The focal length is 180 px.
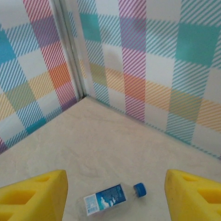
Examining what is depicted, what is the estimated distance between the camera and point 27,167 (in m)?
0.558

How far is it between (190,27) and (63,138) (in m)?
0.503

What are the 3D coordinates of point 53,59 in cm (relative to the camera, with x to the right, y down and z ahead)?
(-21.9, -19.8, 69.8)

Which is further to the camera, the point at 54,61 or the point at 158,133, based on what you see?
the point at 54,61

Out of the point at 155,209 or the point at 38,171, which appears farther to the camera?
the point at 38,171

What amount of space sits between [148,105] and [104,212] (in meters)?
0.348

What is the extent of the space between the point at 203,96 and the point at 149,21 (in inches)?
9.15

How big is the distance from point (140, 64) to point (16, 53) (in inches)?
15.85

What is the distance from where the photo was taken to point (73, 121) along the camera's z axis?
2.288ft

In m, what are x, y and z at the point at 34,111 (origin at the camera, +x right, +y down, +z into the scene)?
(-0.302, 0.005, 0.720)

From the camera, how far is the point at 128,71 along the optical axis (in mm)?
592

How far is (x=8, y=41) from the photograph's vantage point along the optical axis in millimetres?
560

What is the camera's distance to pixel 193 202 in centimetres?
6.1

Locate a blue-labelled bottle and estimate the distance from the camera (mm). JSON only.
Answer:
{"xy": [111, 198], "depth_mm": 400}

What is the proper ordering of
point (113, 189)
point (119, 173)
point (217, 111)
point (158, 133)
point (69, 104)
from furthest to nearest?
point (69, 104) > point (158, 133) > point (119, 173) > point (217, 111) > point (113, 189)

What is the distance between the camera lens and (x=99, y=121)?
68.1cm

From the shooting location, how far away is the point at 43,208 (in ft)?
0.213

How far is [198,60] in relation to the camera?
1.364 ft
